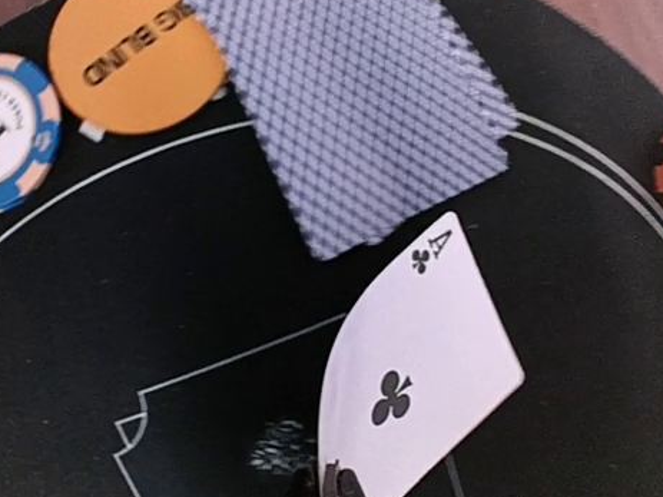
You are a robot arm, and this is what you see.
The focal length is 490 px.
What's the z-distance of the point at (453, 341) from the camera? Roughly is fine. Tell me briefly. Roughly 13 centimetres.
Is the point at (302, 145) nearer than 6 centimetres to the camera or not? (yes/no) no
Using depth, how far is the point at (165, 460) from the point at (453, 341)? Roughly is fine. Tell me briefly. Somewhere around 8 centimetres.
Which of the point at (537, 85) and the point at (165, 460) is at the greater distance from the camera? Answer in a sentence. The point at (537, 85) is further away.
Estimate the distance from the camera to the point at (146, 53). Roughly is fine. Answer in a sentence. That's 11 centimetres.
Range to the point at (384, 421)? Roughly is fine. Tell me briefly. About 11 centimetres from the camera.
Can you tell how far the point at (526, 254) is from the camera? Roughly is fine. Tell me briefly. About 14 centimetres from the camera.
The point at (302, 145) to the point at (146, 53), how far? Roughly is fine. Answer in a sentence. My estimate is 5 centimetres.
